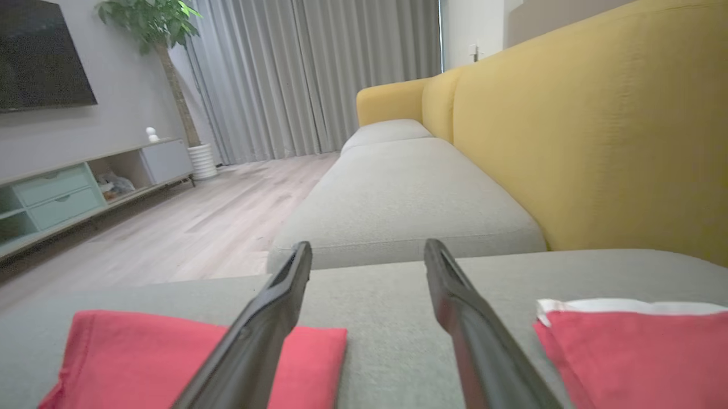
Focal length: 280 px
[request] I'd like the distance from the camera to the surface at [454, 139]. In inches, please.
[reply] 54.8 inches
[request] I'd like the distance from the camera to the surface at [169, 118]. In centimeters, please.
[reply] 288.2 centimeters
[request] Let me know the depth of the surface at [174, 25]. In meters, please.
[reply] 2.418 meters
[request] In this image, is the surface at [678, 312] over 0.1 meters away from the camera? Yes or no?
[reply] yes
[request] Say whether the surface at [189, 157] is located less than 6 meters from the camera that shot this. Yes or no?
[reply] yes
